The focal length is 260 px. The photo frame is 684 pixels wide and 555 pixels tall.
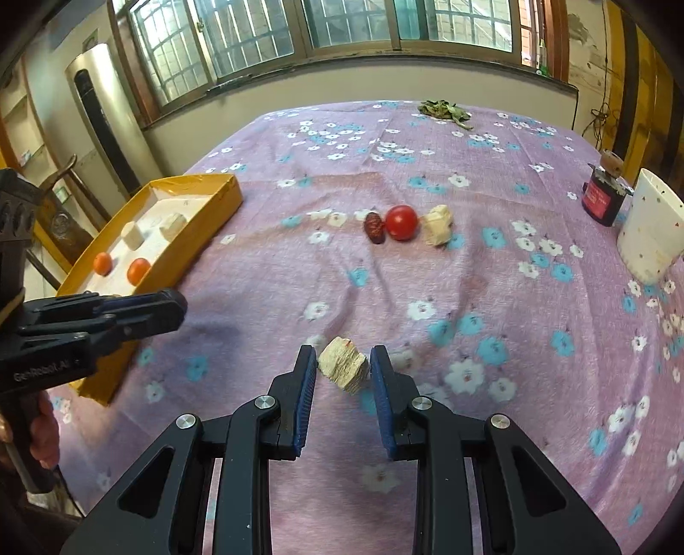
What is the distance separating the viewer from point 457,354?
15.7 centimetres

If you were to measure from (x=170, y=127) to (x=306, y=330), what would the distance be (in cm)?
198.4

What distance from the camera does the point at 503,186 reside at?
0.845ft

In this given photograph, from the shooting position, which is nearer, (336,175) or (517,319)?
(517,319)

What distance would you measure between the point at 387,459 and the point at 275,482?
0.069 meters

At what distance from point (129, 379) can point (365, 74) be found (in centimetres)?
135.1

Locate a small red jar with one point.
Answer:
[603,199]

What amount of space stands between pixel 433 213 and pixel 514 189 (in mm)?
154

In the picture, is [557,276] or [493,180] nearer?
[557,276]

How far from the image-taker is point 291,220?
25.8 cm

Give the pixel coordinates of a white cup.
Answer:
[652, 229]

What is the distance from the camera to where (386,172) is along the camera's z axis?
0.302m

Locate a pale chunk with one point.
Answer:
(343, 365)

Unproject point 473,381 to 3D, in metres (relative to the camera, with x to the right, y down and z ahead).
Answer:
(0.084, 0.061, 0.143)

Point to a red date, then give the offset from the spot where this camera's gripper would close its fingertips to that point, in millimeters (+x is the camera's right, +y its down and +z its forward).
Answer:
[374,227], offset (28, -85, 88)

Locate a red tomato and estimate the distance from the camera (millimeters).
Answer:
(401, 222), 210 millimeters

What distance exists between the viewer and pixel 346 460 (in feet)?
0.418

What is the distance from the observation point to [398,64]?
0.850 metres

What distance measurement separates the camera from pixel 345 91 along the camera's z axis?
1.027m

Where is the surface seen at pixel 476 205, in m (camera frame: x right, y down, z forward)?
(0.142, -0.083, 0.240)

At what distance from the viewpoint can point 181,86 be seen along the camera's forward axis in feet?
4.107

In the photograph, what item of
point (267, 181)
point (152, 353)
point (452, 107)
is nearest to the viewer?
point (152, 353)
